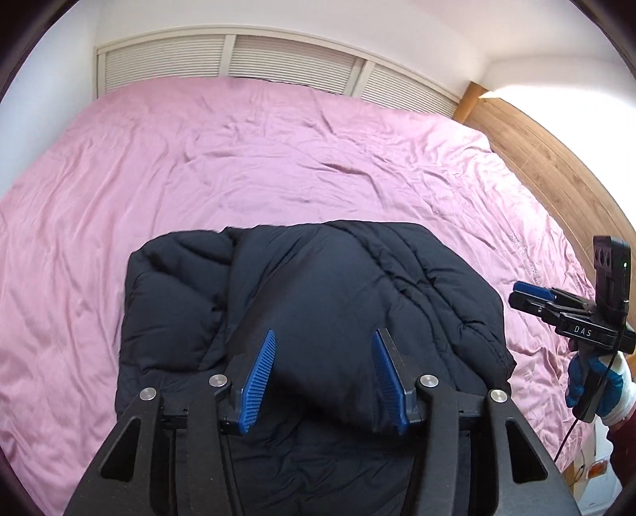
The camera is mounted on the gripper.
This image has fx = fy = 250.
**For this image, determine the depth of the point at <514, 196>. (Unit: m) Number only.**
0.736

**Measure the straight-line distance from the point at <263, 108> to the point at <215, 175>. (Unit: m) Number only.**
0.412

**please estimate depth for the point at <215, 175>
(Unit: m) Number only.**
0.390

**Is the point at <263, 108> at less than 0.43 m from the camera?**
no

